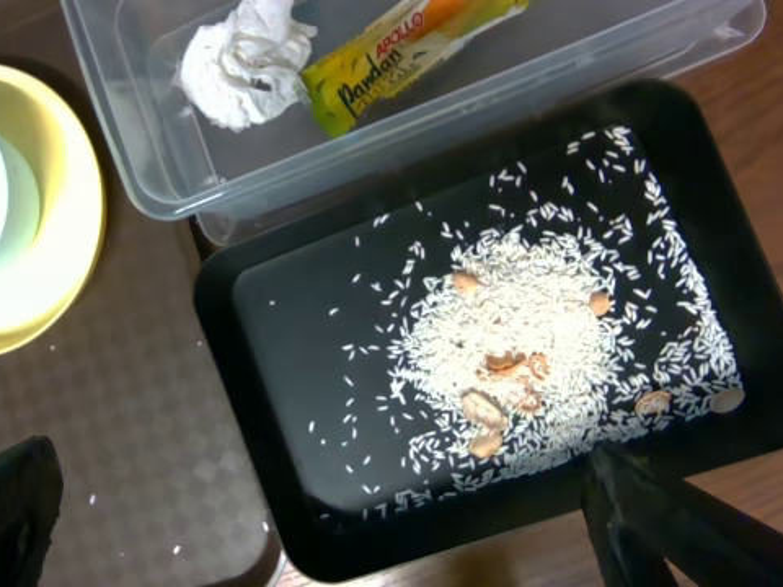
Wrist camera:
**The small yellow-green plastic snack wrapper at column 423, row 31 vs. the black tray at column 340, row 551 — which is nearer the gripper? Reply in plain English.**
Between the black tray at column 340, row 551 and the small yellow-green plastic snack wrapper at column 423, row 31, the end-of-arm tool is nearest to the black tray.

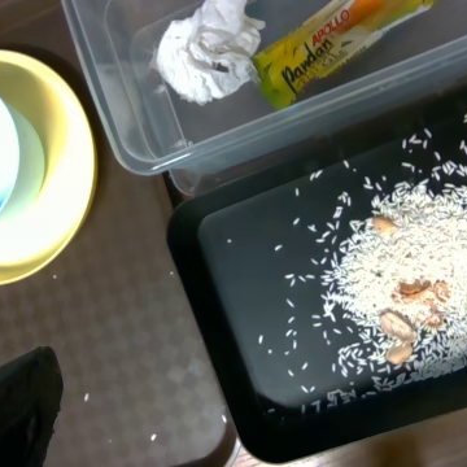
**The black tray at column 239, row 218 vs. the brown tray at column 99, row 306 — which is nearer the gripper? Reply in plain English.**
Between the brown tray at column 99, row 306 and the black tray at column 239, row 218, the end-of-arm tool is nearest to the black tray.

